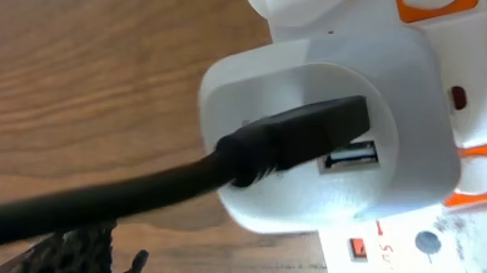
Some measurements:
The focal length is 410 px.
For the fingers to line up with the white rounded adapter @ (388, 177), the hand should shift 2 centimeters right.
